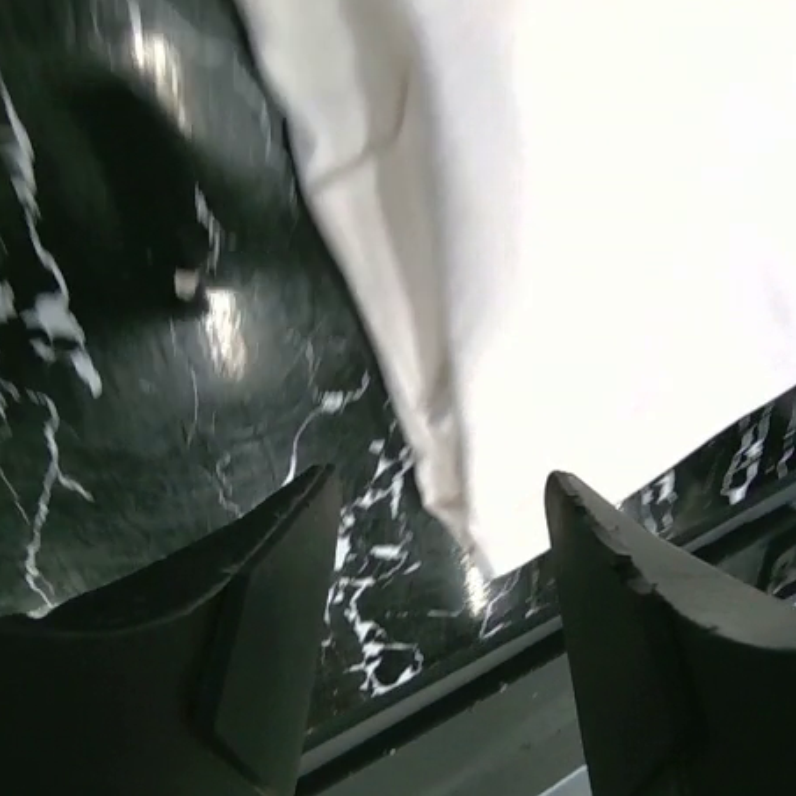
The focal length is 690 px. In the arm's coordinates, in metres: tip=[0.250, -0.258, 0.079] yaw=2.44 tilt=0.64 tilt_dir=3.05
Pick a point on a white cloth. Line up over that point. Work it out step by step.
White cloth: pixel (614, 199)
Spot straight below the gripper: (317, 360)
Gap right in the picture ≈ 0.079 m
Gap up in the picture ≈ 0.044 m
Picture right, in the arm's axes = (cos(yaw), sin(yaw)) = (cos(2.44), sin(2.44)) = (-0.764, 0.645)
Picture up, in the arm's axes = (-sin(yaw), cos(yaw)) = (-0.645, -0.764)
Move = gap right · picture right + gap up · picture up = 0.079 · (-0.764, 0.645) + 0.044 · (-0.645, -0.764) = (-0.089, 0.017) m
New position = tip + move = (0.250, -0.258) + (-0.089, 0.017) = (0.161, -0.241) m
Length of the move = √((-0.089)² + 0.017²) = 0.091 m
Lined up before the move (within 0.02 m)? 0.091 ≥ 0.02, so no
